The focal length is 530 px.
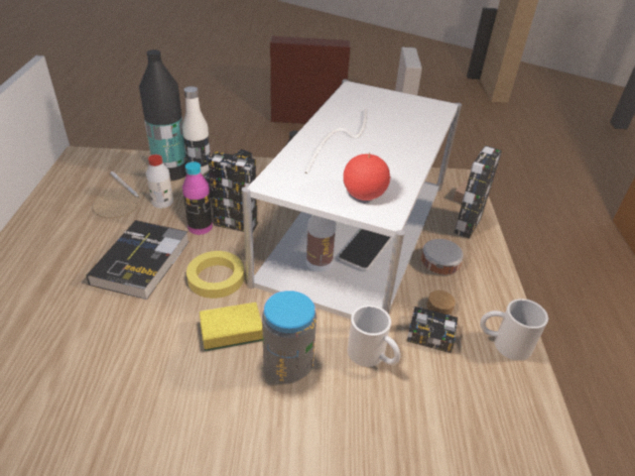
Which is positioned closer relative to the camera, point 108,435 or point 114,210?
point 108,435

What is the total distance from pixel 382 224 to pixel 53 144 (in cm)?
95.8

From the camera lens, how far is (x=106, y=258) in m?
1.070

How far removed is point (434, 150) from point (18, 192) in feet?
3.064

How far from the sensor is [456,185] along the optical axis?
138.4cm

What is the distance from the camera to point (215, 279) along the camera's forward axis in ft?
3.542

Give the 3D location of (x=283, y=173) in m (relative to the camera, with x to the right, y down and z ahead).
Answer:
(-0.062, -0.117, 0.963)

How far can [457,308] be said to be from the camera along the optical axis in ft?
3.437

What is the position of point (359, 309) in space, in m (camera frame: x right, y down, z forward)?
(0.073, 0.125, 0.923)

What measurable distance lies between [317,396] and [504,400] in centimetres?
31.4

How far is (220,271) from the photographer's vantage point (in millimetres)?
1098

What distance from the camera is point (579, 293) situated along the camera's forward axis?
2205 millimetres

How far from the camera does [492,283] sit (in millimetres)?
1109

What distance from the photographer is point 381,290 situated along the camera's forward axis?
1.059 meters

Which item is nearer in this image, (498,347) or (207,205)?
(498,347)

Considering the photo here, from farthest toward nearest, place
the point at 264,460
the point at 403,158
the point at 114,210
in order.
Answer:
1. the point at 114,210
2. the point at 403,158
3. the point at 264,460

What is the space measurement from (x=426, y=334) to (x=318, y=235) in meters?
0.273
